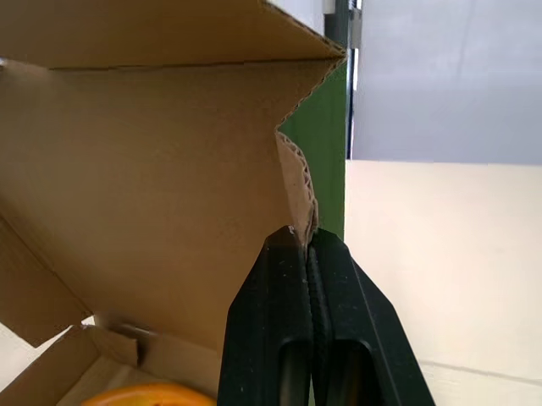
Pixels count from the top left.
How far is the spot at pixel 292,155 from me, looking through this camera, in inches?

about 3.1 in

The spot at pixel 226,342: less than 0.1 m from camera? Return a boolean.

true

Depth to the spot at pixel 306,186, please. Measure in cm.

about 8.0 cm

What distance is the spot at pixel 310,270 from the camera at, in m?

about 0.072 m

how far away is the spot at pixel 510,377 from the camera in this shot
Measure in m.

about 0.245 m

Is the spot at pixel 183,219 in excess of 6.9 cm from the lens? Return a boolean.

true

